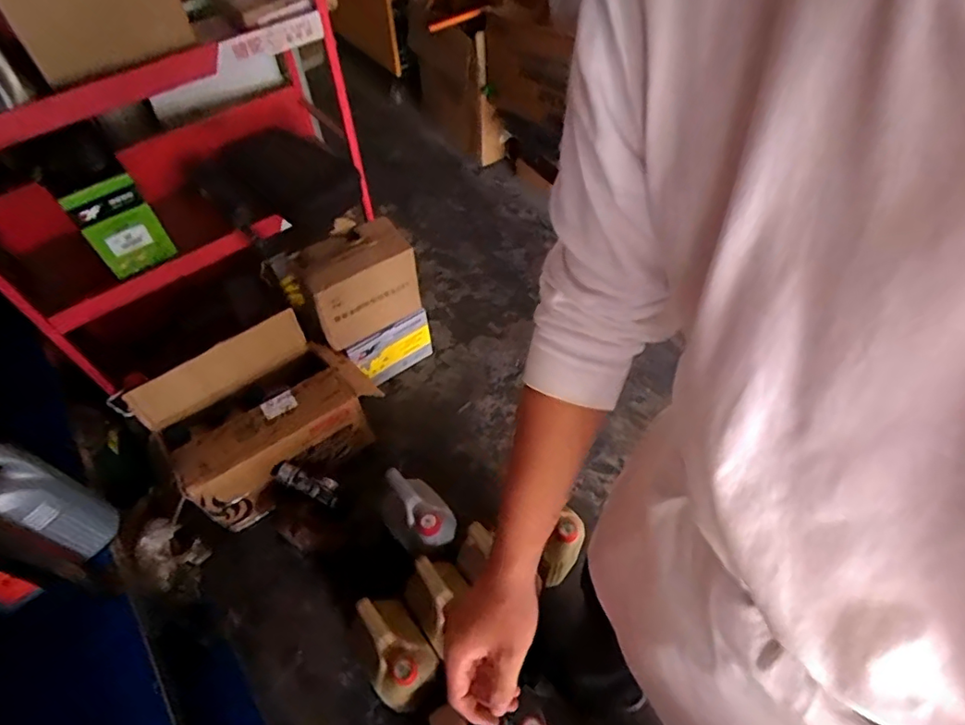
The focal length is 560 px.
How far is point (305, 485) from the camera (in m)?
1.32
